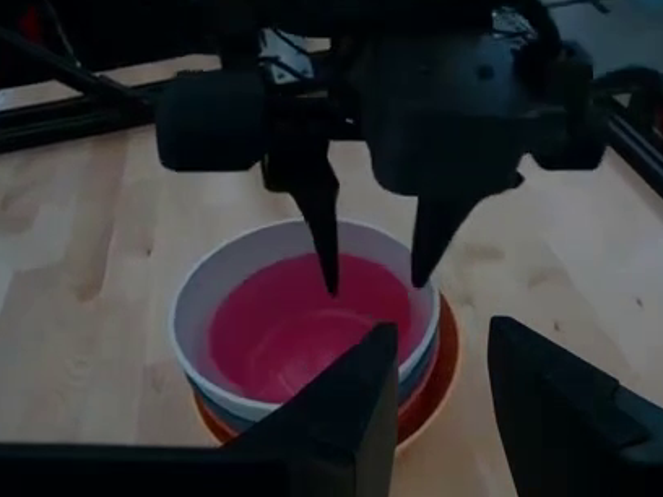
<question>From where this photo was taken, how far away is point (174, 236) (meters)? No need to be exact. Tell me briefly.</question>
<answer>The camera is separated from point (174, 236) by 0.53 meters.</answer>
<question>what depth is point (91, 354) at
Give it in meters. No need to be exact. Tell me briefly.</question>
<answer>The distance from the camera to point (91, 354) is 0.44 meters.</answer>
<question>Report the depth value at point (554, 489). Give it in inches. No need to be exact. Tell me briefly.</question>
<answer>In camera coordinates, point (554, 489) has a depth of 3 inches.</answer>
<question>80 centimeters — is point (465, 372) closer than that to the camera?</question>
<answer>Yes</answer>
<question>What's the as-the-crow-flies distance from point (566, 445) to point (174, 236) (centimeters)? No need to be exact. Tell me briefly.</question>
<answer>Measured in 3D, the distance from point (566, 445) to point (174, 236) is 50 centimeters.</answer>
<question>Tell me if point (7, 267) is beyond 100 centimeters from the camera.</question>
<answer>No</answer>
